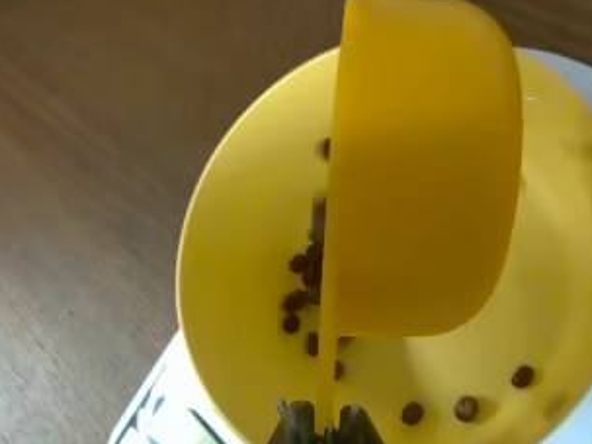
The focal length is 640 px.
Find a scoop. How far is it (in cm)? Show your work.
Pixel: (428, 90)
Edge pixels: (328, 204), (512, 215)
Size in pixels = sqrt((512 - 328)^2 + (215 - 204)^2) = 184 px
Physical size ≈ 3.1 cm
Depth = focal length * physical size / size in pixels = 640 * 3.1 / 184 = 10.8 cm
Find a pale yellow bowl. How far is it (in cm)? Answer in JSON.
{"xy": [546, 325], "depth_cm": 17.4}
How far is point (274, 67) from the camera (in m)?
0.307
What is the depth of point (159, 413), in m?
0.243
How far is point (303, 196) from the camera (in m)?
0.212
